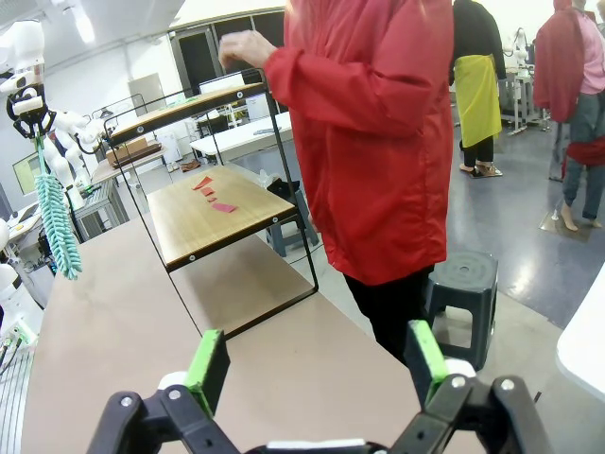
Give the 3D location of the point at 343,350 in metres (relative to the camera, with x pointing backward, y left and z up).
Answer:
(-0.444, -0.056, -0.157)

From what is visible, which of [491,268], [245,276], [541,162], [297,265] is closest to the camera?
[245,276]

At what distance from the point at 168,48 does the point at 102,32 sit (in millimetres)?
1841

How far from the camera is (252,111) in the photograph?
5445mm

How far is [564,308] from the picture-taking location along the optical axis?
1.231m

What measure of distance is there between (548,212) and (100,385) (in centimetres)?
251.8

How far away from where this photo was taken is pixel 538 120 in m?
3.402

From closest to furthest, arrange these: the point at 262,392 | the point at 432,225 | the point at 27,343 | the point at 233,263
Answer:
the point at 262,392, the point at 432,225, the point at 233,263, the point at 27,343

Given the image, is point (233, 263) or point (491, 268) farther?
point (491, 268)

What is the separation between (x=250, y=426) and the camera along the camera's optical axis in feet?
1.204

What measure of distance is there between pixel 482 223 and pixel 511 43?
3014 millimetres

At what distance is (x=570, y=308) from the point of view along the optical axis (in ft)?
3.989

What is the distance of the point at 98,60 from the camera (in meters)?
4.503

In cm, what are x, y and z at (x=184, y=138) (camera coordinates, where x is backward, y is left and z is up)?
(-510.2, 189.9, 156.1)

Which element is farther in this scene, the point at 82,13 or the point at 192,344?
the point at 82,13

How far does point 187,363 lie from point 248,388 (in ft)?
0.396

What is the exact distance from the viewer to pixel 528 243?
1710mm

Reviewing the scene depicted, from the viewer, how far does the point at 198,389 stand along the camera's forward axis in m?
0.105

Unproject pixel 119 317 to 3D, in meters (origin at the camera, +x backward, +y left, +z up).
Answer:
(-0.618, 0.378, -0.169)

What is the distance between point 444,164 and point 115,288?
2.485 ft

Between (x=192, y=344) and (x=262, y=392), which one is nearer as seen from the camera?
(x=262, y=392)

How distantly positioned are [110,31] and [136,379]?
17.457 ft

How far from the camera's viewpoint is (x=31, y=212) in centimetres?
218.6
